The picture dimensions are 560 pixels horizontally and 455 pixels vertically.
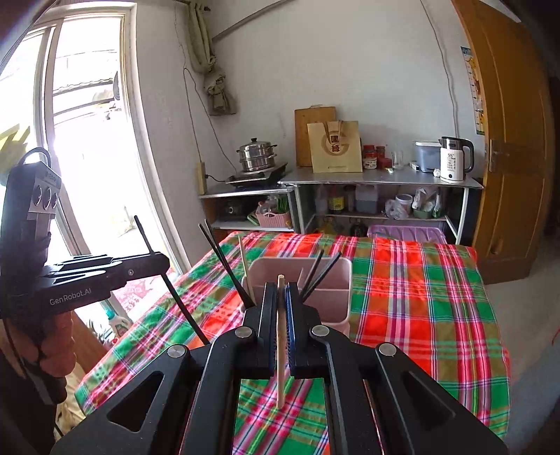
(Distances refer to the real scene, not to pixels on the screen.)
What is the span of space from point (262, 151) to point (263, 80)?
2.131ft

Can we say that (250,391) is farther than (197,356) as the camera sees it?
Yes

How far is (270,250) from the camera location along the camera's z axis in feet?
2.01

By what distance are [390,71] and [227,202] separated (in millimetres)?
1569

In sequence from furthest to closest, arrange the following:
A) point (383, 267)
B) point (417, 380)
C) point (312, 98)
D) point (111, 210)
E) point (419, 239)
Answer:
point (111, 210)
point (312, 98)
point (419, 239)
point (383, 267)
point (417, 380)

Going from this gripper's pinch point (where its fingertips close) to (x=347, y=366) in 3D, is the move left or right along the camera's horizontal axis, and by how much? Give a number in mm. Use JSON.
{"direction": "right", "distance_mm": 21}

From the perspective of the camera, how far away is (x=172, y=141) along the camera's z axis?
1233 mm

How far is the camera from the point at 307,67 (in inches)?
47.47

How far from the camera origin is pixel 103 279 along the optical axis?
0.333ft

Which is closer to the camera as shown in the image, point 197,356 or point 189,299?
point 197,356

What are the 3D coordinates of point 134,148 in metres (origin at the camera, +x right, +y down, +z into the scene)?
(-0.936, -0.563, 1.092)

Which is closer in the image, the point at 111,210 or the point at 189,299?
the point at 189,299

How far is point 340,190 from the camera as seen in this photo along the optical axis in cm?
145.3

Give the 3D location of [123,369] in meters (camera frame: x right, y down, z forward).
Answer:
(-0.320, 0.278, 0.290)

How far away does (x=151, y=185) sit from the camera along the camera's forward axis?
4.015ft

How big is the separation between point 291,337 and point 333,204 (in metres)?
1.49

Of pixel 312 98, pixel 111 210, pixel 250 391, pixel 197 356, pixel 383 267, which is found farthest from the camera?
pixel 111 210

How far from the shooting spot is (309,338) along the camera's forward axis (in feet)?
0.26

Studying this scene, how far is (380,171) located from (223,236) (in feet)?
4.11

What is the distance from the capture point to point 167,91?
3.550 feet

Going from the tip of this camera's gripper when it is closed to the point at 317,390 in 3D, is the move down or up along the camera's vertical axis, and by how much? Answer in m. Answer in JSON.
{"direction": "down", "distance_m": 0.188}

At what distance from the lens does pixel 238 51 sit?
4.188 ft

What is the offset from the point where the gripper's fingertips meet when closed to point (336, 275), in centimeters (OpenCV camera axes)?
(8.4, 2.4, 17.8)

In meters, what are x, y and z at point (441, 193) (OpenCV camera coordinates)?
(1.102, -0.279, 1.130)

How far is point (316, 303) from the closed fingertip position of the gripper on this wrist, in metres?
0.18

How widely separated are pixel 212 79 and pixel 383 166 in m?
1.45

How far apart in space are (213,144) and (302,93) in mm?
794
